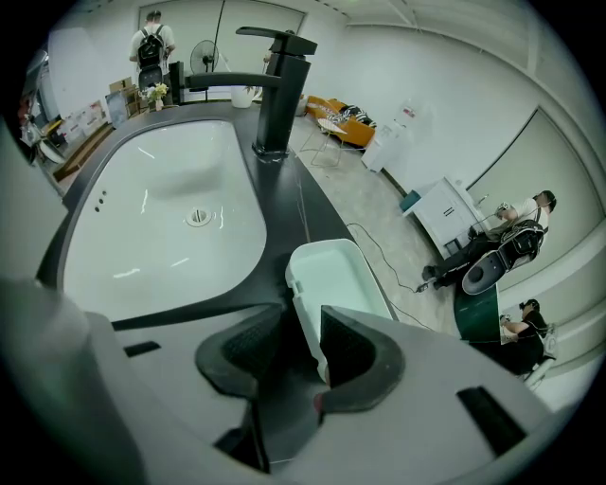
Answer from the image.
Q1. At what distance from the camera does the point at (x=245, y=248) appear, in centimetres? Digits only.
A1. 15.2

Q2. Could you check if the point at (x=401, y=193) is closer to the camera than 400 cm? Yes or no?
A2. Yes

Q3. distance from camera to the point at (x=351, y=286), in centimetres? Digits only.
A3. 13.6

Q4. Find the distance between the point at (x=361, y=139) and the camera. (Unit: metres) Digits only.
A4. 2.251

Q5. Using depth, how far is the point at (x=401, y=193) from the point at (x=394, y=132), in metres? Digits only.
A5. 0.994

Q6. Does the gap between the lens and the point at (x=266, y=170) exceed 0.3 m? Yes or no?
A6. No

